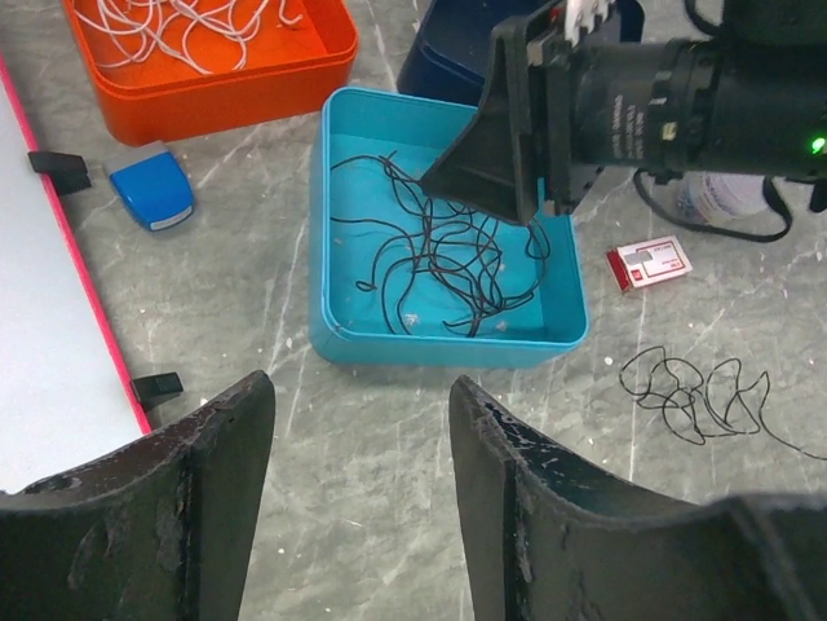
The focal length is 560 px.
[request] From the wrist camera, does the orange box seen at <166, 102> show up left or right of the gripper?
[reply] left
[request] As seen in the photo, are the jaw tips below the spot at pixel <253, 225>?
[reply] yes
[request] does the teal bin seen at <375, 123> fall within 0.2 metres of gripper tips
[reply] no
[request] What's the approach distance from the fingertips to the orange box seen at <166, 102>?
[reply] around 0.252 metres
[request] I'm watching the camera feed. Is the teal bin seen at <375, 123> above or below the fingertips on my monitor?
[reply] above
